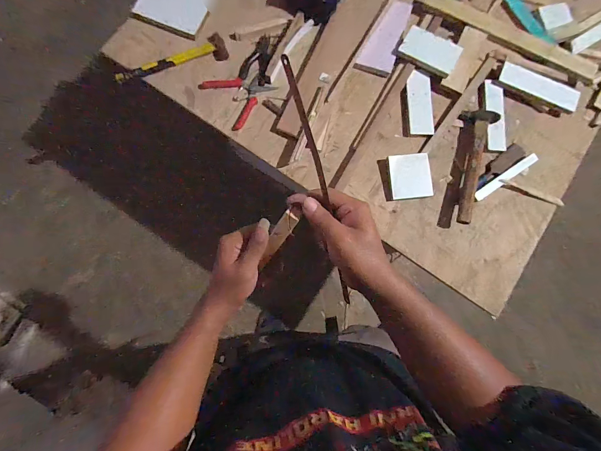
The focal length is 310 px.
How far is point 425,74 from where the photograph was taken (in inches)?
31.78

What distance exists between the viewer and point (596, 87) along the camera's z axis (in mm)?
821

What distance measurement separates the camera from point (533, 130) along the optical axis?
0.845m

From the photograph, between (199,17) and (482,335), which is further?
(199,17)

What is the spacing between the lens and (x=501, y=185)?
76.6cm

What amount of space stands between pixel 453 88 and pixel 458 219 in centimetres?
35.0

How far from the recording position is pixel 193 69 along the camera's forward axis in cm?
80.8

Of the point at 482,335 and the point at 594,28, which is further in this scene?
the point at 594,28

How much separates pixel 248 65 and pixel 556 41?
81.5 cm

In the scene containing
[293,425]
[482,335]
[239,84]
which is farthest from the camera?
[239,84]

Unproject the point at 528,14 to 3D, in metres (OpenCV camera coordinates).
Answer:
(0.625, -0.579, 0.848)

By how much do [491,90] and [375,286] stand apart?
2.440ft

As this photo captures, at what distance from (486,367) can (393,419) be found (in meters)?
0.134

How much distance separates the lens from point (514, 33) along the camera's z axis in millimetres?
849

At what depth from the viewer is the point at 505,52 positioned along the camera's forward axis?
2.684 ft

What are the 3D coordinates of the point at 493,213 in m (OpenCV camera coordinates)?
(0.478, -0.030, 0.768)

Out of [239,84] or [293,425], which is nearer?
[293,425]

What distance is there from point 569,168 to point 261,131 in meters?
0.803

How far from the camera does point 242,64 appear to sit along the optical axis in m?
0.804

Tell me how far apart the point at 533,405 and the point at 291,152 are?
0.625 m

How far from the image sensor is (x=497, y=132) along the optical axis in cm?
78.5

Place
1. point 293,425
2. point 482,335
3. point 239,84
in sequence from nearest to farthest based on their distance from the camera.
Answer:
point 293,425, point 482,335, point 239,84

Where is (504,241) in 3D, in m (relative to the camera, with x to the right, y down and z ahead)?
(0.503, 0.038, 0.764)
